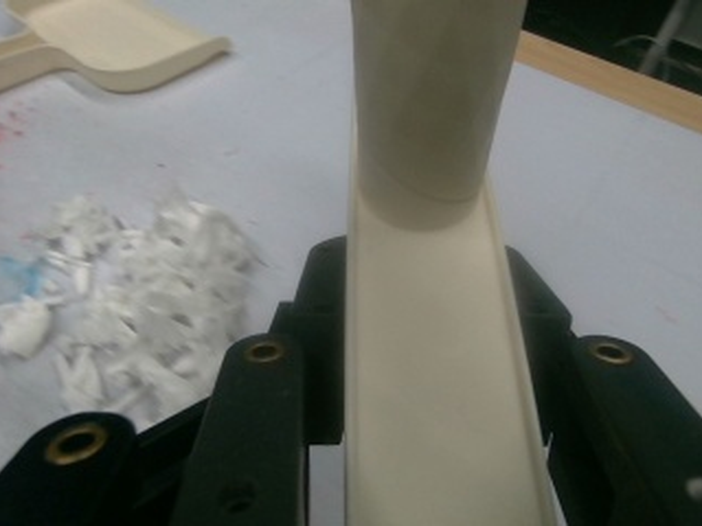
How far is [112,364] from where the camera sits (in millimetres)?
217

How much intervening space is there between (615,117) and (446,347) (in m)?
0.352

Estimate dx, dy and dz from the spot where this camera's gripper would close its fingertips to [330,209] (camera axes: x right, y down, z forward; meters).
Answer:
(-0.026, -0.038, 0.170)

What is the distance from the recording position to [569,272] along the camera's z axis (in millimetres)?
257

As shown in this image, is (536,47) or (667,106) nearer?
(667,106)

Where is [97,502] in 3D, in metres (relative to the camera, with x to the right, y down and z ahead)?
(-0.027, 0.026, 0.052)

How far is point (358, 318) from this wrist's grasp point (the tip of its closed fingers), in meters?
0.034

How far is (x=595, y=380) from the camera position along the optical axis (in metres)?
0.064

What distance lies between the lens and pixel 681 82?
137.6 centimetres

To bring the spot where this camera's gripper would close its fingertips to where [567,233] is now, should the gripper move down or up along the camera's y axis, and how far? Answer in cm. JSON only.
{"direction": "up", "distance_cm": 2.4}

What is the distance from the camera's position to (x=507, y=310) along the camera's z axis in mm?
80

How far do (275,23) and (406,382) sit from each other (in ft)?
1.399

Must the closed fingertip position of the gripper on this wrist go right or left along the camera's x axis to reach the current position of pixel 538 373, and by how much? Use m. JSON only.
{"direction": "right", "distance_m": 0.017}

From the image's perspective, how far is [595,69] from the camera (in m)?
0.413

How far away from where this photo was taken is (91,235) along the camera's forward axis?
0.866 ft

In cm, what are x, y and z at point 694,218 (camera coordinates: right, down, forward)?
(21.4, -2.8, 28.6)

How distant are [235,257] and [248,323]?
0.042 m

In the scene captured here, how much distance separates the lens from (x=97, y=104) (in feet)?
1.115

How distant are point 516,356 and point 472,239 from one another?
0.024m

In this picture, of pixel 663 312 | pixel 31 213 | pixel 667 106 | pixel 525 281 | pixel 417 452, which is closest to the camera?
pixel 417 452

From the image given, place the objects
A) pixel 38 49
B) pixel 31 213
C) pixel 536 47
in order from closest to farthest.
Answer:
pixel 31 213, pixel 38 49, pixel 536 47

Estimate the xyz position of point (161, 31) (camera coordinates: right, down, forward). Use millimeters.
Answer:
(-158, -194, 403)

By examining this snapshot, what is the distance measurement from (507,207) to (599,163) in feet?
0.280

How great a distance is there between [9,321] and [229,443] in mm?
227

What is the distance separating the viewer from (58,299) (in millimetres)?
238

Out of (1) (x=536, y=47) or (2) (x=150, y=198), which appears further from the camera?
(1) (x=536, y=47)
